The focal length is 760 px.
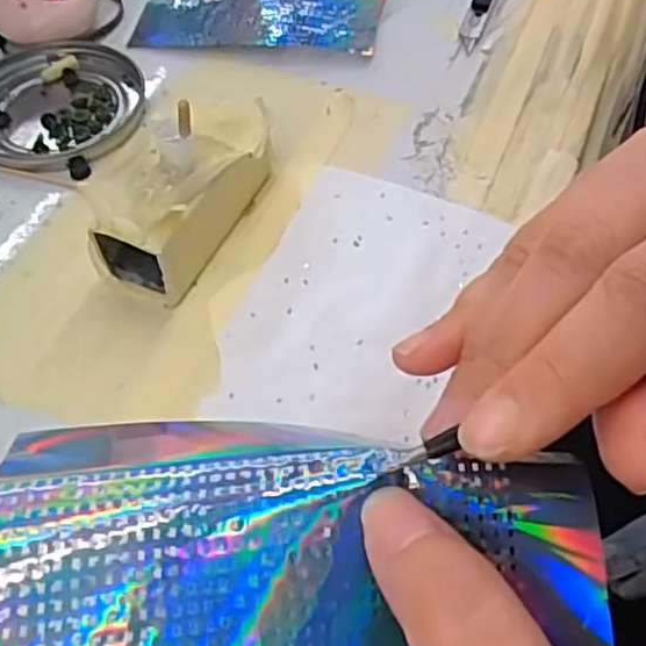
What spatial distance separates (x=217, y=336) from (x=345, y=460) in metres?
0.125

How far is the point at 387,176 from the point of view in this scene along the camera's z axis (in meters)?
0.320

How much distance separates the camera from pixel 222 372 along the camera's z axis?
0.269 meters

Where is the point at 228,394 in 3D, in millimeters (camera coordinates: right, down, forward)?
(-32, 24, 264)

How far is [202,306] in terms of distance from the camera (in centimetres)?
28.4

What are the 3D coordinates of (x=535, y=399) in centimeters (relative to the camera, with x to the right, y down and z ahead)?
(4.0, 1.4, 14.2)

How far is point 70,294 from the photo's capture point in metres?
0.293

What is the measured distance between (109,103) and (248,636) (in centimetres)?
27.1

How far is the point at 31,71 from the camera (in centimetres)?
36.3

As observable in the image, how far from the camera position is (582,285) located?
147 millimetres

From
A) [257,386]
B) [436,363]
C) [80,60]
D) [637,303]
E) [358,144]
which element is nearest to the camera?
[637,303]

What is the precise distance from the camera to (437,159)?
1.065 feet

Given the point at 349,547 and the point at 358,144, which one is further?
the point at 358,144

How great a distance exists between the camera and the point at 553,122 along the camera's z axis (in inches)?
13.14

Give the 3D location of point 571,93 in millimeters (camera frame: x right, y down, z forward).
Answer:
(115, -106, 342)

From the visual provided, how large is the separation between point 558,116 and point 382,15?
0.373ft

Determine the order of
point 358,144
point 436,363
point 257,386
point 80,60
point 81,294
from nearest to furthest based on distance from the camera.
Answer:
point 436,363 < point 257,386 < point 81,294 < point 358,144 < point 80,60

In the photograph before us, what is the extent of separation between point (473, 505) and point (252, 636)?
0.051 meters

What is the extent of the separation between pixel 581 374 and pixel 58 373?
195mm

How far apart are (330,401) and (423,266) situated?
0.069m

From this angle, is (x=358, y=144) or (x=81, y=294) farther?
(x=358, y=144)

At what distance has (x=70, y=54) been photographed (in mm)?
367
